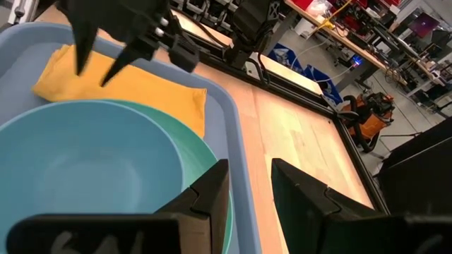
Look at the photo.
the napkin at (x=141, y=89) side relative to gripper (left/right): left
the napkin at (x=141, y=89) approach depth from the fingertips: 274 millimetres
